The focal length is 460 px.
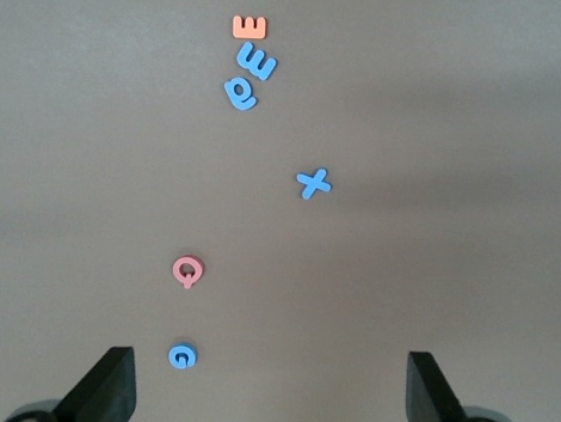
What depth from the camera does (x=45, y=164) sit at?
1.661 feet

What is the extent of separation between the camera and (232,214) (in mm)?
517

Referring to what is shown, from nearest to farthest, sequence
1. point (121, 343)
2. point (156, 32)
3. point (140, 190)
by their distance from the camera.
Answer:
point (156, 32) < point (140, 190) < point (121, 343)

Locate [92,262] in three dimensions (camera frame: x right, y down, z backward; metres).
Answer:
(-0.215, 0.058, -0.539)

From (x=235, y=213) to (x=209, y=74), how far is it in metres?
0.15

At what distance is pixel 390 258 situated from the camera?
52.8 cm

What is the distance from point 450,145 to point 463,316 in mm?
209

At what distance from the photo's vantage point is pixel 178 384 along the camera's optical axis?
58.5cm

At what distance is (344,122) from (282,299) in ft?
0.71

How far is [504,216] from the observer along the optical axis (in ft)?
1.67

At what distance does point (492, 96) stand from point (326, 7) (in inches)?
7.69

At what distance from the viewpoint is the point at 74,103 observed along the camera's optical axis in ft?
1.59

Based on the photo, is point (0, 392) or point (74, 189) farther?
point (0, 392)

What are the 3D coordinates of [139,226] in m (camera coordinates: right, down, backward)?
(-0.158, 0.017, -0.524)

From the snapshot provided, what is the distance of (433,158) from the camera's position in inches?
19.38

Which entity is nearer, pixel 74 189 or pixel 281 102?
pixel 281 102

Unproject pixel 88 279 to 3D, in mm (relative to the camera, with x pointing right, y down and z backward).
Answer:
(-221, 78, -545)

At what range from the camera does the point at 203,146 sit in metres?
0.50

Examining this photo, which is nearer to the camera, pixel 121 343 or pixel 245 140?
pixel 245 140

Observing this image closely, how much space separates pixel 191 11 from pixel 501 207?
0.39m

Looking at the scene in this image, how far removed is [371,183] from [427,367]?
1.247ft

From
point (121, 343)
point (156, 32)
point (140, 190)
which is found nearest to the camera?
point (156, 32)

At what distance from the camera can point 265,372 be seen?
1.892ft
